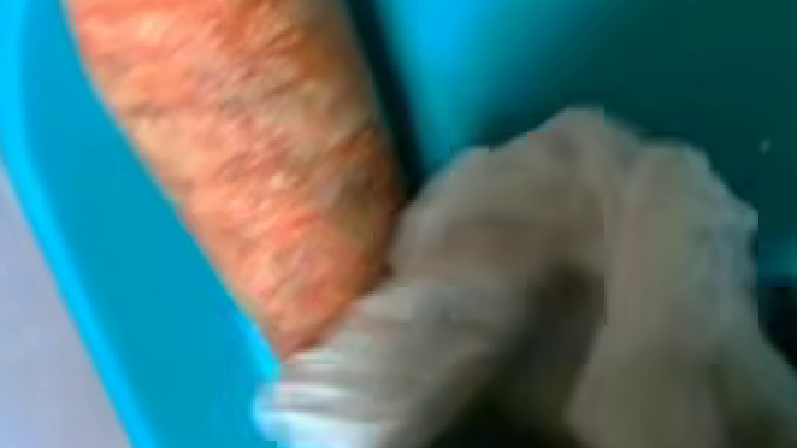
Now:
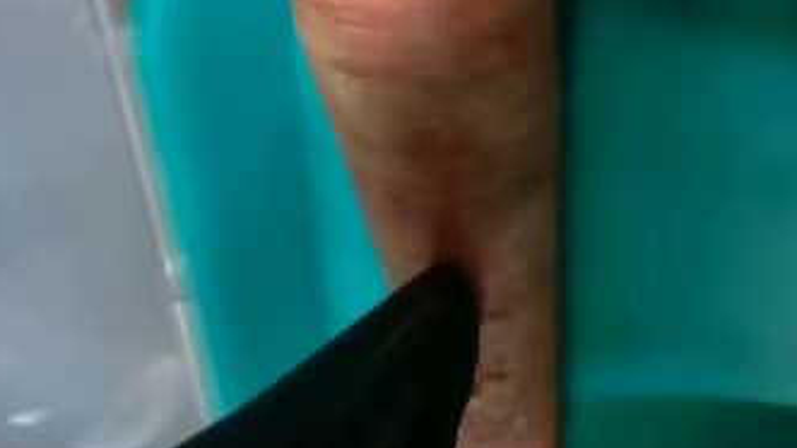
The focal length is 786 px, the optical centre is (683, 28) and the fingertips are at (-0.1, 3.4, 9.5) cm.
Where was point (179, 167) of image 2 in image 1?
[59, 256]
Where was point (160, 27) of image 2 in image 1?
[8, 122]
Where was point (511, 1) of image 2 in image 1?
[289, 12]
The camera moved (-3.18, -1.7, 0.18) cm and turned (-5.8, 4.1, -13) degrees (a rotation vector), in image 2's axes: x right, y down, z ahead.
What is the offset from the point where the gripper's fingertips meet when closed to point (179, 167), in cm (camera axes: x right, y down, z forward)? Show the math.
Same point in image 1: (59, 256)
Lens distortion: small
Corrected for the turn = (59, 256) rotated by (5.8, -4.1, 13) degrees = (-56, 26)
Disparity in x = -56 - 179 = -235 px
Pixels from centre = -56 - 683 = -739 px
Depth = (focal length * move right - pixels from centre * move ahead) / disparity = (786 * (-3.18) - (-739) * 0.18) / (-235) = (-2499.48 - (-133.02)) / (-235) = -2366.46 / (-235) = 10.1 cm
Right of the camera = (x - centre x) * depth / focal length = (179 - 683) * 10.1 / 786 = -6.5 cm
Down from the camera = (y - centre y) * depth / focal length = (167 - 28) * 10.1 / 786 = 1.8 cm
Offset = (right, down, depth) - fingertips = (-6.5, 1.8, 10.1) - (-0.1, 3.4, 9.5) = (-6.4, -1.6, 0.6) cm
Is that point where the fingertips would close? no
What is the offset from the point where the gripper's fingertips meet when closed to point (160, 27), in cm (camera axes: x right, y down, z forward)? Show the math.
Same point in image 1: (8, 122)
Lens distortion: small
Corrected for the turn = (8, 122) rotated by (5.8, -4.1, 13) degrees = (-93, -125)
Disparity in x = -93 - 160 = -253 px
Pixels from centre = -93 - 683 = -776 px
Depth = (focal length * move right - pixels from centre * move ahead) / disparity = (786 * (-3.18) - (-776) * 0.18) / (-253) = (-2499.48 - (-139.68)) / (-253) = -2359.8 / (-253) = 9.3 cm
Right of the camera = (x - centre x) * depth / focal length = (160 - 683) * 9.3 / 786 = -6.2 cm
Down from the camera = (y - centre y) * depth / focal length = (27 - 28) * 9.3 / 786 = 0.0 cm
Offset = (right, down, depth) - fingertips = (-6.2, 0.0, 9.3) - (-0.1, 3.4, 9.5) = (-6.1, -3.4, -0.2) cm
Is that point where the fingertips would close? no
